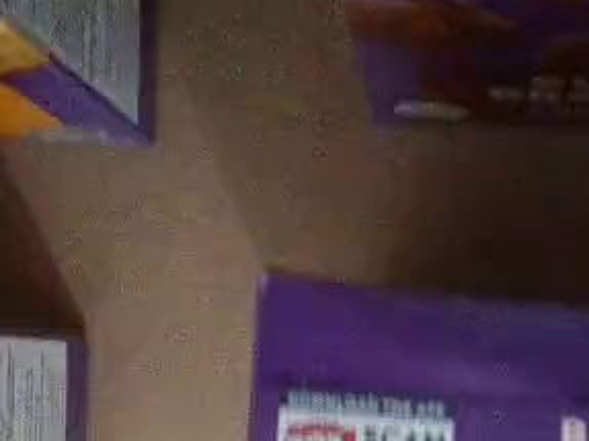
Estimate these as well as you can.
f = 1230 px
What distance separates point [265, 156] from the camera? Approximately 382 millimetres.
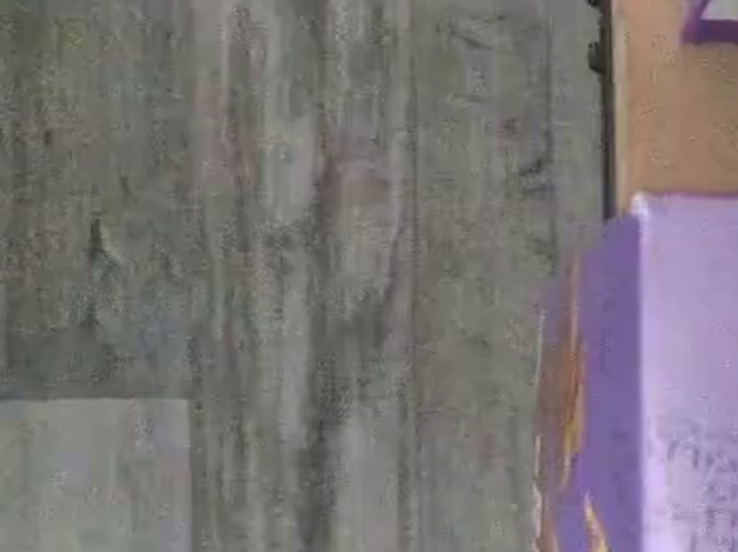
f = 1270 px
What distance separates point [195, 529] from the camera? Approximately 428 millimetres.
